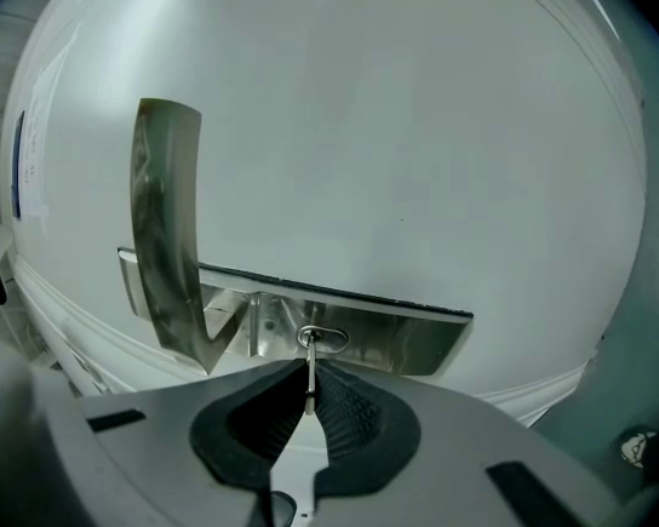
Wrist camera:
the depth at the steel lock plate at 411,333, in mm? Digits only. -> 148
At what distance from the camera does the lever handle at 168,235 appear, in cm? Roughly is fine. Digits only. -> 6
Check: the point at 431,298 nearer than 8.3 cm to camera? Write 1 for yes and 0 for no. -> 0
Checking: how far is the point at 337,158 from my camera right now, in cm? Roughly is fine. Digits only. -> 10
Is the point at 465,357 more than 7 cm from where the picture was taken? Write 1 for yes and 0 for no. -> 1
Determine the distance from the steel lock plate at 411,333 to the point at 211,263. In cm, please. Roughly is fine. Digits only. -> 17
